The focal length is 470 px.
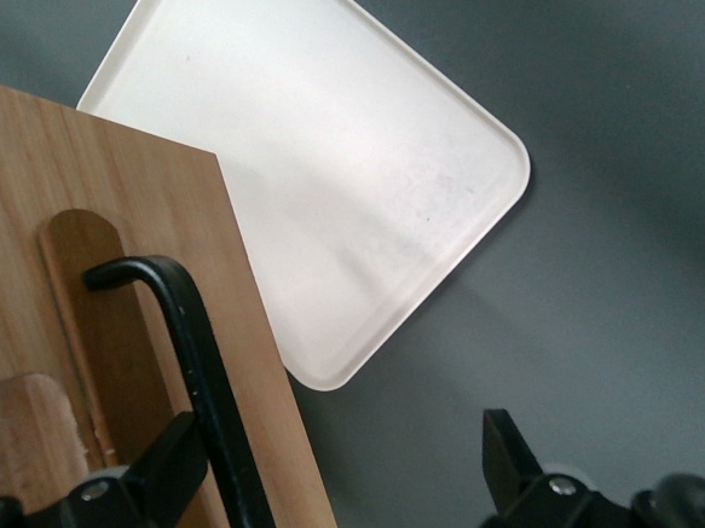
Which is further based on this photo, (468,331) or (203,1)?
(203,1)

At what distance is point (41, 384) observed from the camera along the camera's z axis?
0.441 ft

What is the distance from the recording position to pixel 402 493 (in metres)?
0.402

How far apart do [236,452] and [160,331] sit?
0.064m

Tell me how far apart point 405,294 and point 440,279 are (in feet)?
0.105

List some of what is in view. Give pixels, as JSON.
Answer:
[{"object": "black wire handle", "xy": [201, 367]}]

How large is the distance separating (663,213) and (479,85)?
0.536 ft

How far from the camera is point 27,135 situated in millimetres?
162

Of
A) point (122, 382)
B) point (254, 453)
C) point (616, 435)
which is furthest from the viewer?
point (616, 435)

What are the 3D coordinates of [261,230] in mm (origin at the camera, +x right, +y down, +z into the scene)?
(-82, -31, 427)

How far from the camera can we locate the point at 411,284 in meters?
0.385

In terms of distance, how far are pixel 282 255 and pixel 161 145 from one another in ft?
0.684

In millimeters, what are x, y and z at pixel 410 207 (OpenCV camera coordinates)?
(48, -47, 381)

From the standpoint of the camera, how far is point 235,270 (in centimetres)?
23.5

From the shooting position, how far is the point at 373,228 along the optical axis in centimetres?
39.3

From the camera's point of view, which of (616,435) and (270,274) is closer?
(616,435)

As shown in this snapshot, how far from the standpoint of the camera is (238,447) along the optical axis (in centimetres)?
13.6

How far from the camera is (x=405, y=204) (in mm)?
382
